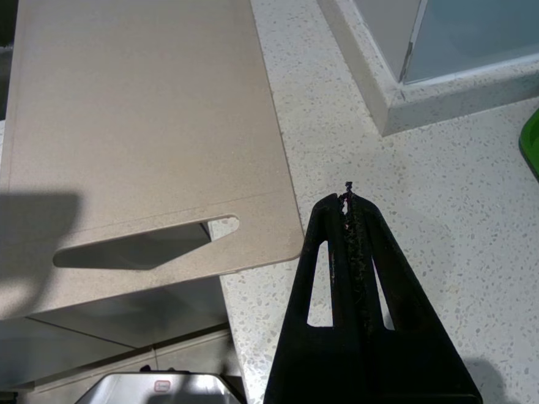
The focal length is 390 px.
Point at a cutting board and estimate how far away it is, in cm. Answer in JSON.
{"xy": [133, 141], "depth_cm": 35.2}
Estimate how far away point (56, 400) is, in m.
1.079
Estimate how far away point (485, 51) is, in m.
0.320
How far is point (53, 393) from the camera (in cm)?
108.8
